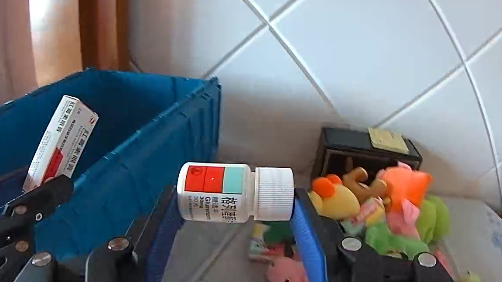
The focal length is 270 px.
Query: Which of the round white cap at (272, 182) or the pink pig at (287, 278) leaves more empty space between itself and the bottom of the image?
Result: The round white cap
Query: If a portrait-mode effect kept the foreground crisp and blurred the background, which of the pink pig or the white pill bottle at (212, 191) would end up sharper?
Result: The white pill bottle
